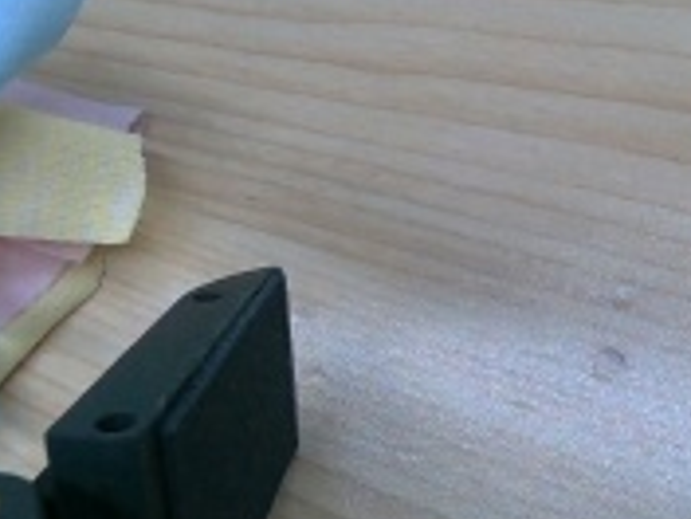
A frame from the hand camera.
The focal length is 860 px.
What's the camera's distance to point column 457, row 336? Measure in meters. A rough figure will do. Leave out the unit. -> 0.11
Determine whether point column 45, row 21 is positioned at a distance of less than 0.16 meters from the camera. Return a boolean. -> True
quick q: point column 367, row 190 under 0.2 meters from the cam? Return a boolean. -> True
